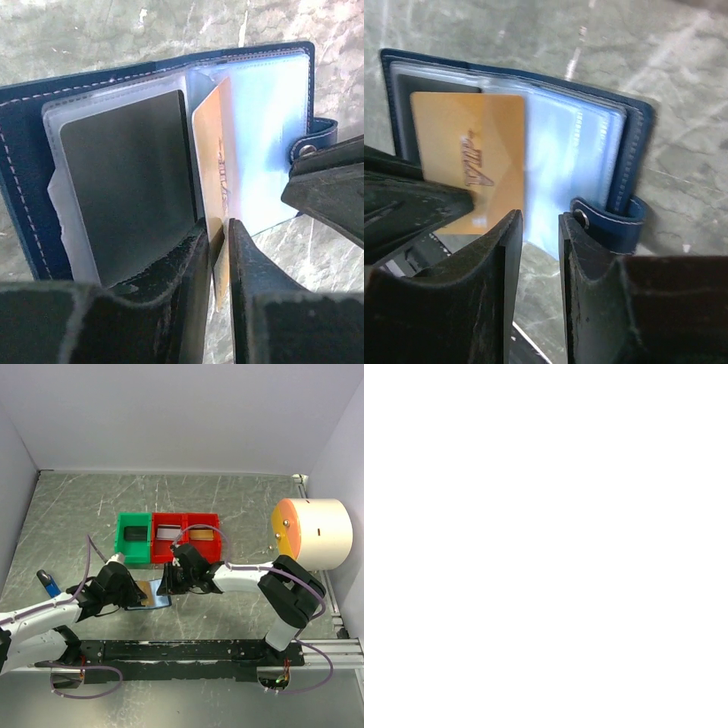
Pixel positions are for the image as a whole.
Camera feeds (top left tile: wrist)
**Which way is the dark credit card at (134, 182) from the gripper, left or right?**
left

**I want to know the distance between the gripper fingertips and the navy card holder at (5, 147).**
0.090 m

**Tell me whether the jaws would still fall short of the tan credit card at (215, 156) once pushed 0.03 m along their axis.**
nope

